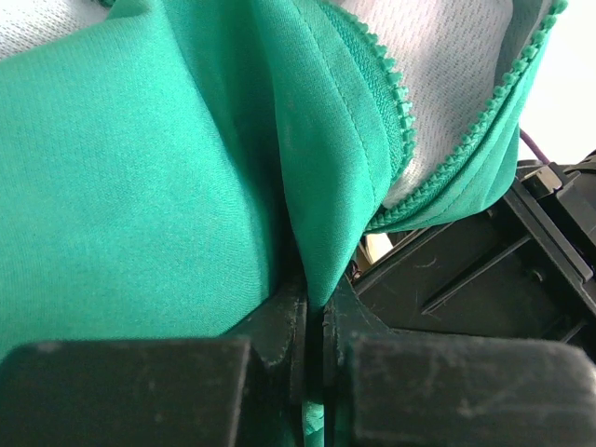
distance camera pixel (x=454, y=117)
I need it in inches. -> 4.5 inches.
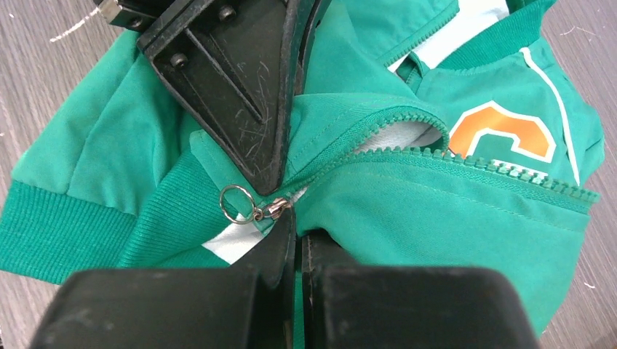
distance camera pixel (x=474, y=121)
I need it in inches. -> 8.3 inches.
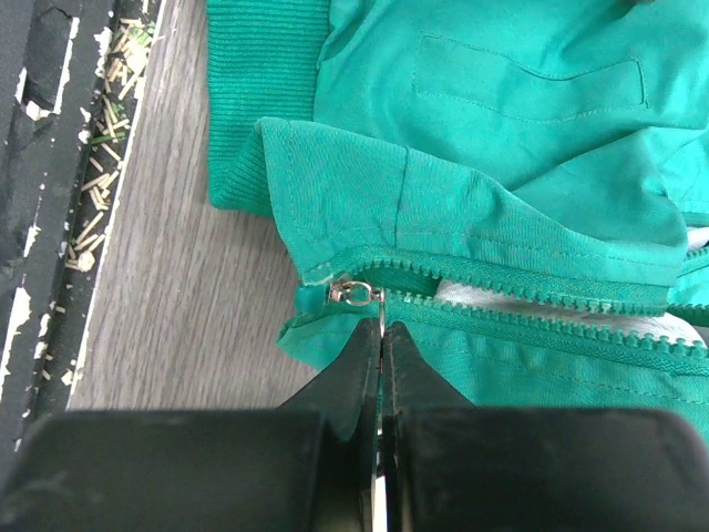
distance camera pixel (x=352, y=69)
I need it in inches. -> 6.7 inches.
